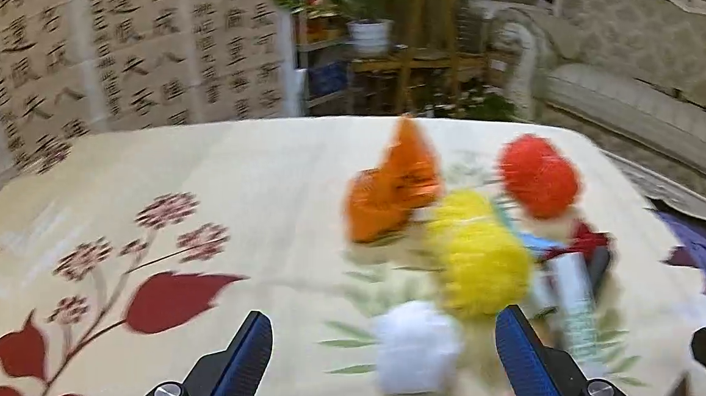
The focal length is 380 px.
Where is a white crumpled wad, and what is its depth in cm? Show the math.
Pixel: (418, 354)
Edge pixels: (375, 349), (463, 345)
Span in pixels = √((463 − 375)² + (349 − 345)²) = 88 px
Actual span ≈ 3.9 cm
Distance from the camera = focal length × actual span / span in pixels = 380 × 3.9 / 88 = 16.8 cm
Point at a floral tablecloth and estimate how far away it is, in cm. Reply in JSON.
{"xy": [146, 190], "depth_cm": 30.7}
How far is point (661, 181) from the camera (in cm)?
129.0
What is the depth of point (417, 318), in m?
0.163
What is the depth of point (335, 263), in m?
0.239
